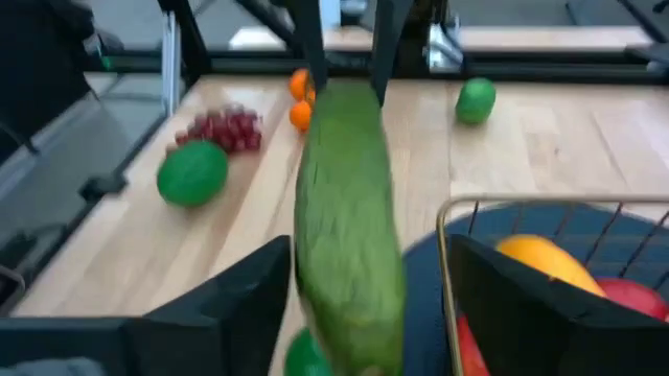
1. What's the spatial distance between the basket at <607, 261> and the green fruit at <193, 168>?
41.6cm.
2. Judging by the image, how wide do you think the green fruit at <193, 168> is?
8.1cm.
